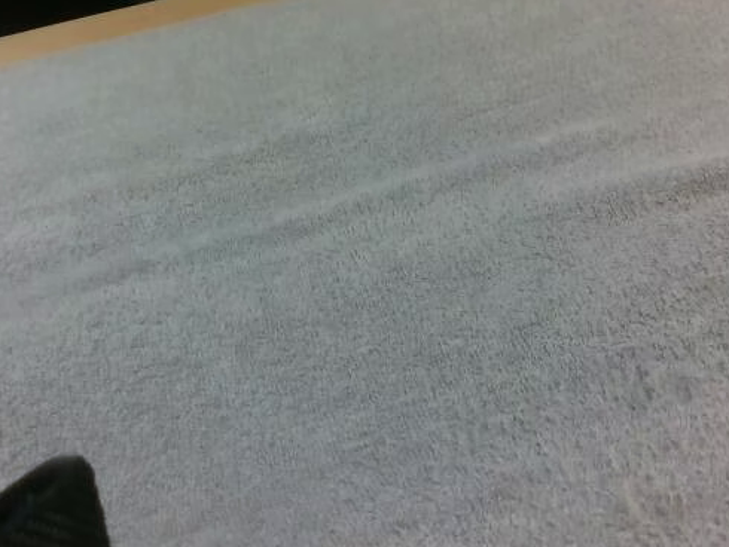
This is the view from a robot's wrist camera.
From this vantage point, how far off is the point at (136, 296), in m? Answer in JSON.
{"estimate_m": 0.455}
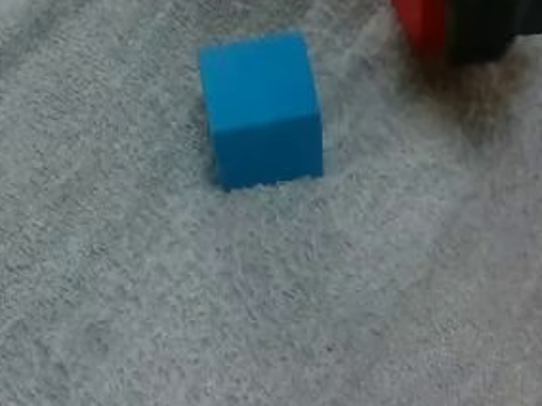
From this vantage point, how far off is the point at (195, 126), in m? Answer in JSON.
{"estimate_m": 0.422}
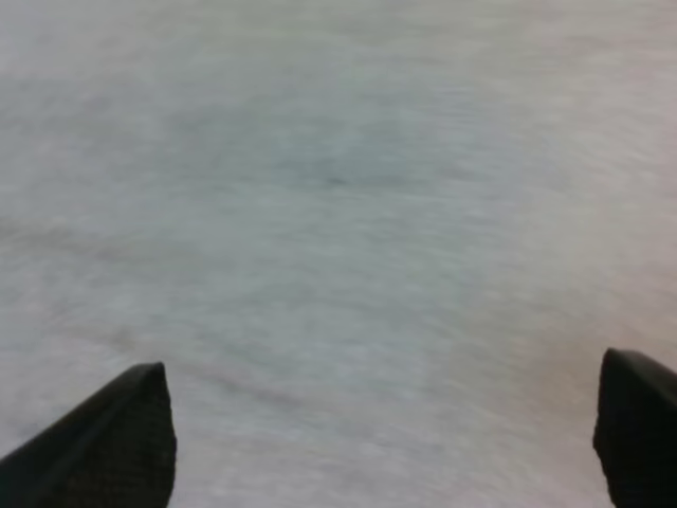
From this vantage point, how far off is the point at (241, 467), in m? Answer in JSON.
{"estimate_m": 0.380}
